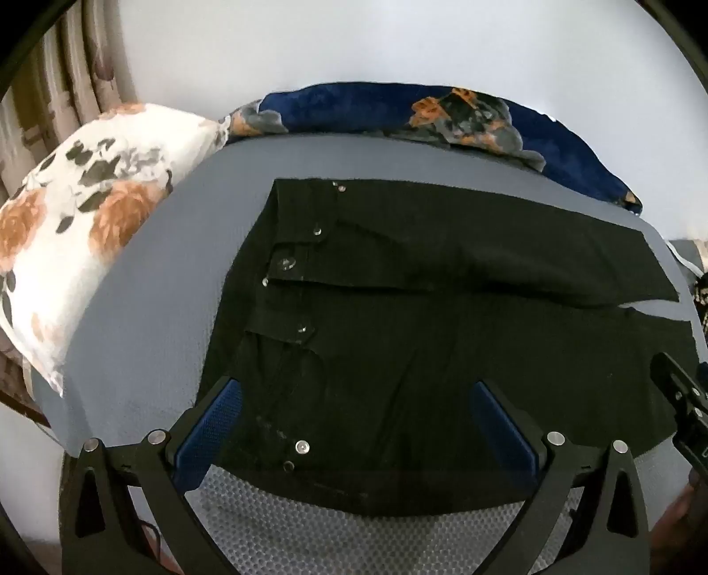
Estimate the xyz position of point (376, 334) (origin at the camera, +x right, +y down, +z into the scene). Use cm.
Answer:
(2.1, 3.1, 24.5)

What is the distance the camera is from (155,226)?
340 mm

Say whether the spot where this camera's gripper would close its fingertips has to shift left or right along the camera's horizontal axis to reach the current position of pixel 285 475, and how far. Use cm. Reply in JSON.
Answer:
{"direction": "left", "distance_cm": 5.3}

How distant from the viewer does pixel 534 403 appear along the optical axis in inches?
7.76

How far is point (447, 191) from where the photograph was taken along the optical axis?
0.363m

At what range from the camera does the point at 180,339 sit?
238mm

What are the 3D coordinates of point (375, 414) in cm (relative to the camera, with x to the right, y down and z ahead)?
(1.8, 9.4, 21.1)

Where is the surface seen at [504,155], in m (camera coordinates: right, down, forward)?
(0.316, -0.302, 0.448)

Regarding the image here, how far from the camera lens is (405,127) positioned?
1.476 feet

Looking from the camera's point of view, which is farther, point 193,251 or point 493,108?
point 493,108

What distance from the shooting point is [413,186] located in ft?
1.202

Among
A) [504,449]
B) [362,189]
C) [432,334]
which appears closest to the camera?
[504,449]

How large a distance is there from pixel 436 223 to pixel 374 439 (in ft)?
0.834

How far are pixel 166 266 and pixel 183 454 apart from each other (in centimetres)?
31.0

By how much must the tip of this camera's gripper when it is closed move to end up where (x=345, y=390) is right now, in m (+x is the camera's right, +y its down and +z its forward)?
(-0.007, 0.041, 0.091)

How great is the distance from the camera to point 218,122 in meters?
0.481

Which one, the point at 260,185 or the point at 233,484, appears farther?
the point at 260,185

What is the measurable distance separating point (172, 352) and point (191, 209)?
238 mm

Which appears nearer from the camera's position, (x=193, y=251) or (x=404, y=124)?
(x=193, y=251)

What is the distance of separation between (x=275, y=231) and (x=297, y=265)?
63mm

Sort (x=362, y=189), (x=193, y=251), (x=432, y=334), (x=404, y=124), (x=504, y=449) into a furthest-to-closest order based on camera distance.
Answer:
(x=404, y=124) → (x=362, y=189) → (x=193, y=251) → (x=432, y=334) → (x=504, y=449)

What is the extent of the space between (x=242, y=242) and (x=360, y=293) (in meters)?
0.160

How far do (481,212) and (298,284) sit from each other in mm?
264

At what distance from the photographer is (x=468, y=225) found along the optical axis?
1.045 ft

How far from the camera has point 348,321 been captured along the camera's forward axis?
0.252 meters

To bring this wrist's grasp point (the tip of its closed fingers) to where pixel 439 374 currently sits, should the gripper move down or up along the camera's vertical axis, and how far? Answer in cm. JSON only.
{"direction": "down", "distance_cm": 3.0}

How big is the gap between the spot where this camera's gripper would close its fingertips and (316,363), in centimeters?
10.9
